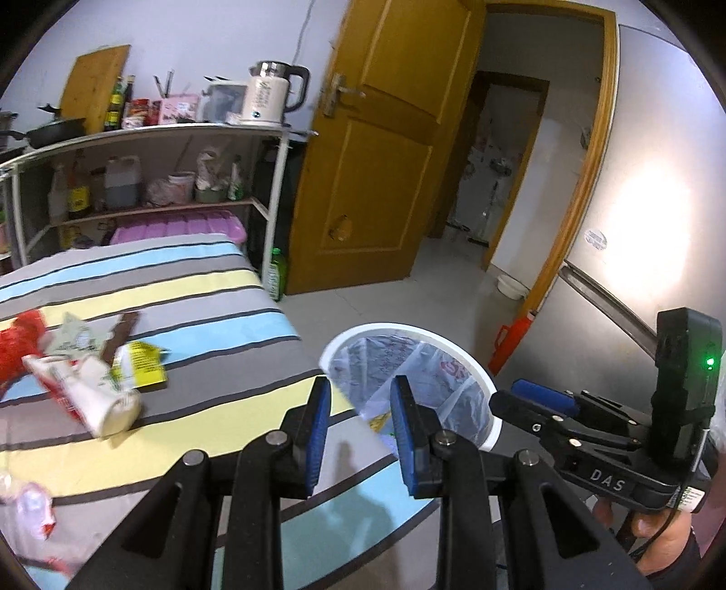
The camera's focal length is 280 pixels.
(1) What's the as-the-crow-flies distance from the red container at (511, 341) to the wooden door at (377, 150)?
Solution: The wooden door at (377, 150) lies at a distance from the red container at (511, 341) of about 971 millimeters.
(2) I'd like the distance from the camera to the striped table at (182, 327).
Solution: The striped table at (182, 327) sits 244 millimeters from the camera.
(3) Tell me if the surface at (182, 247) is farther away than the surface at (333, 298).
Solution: No.
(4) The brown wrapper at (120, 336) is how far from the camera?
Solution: The distance from the camera to the brown wrapper at (120, 336) is 197 millimeters.
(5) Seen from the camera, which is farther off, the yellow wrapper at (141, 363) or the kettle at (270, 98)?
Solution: Between the kettle at (270, 98) and the yellow wrapper at (141, 363), the one that lies farther from the camera is the kettle.
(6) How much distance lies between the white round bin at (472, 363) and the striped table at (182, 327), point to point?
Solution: The Euclidean distance from the white round bin at (472, 363) to the striped table at (182, 327) measures 378 millimeters.
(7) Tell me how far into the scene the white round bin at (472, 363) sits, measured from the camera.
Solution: The range from the camera to the white round bin at (472, 363) is 381 millimeters.
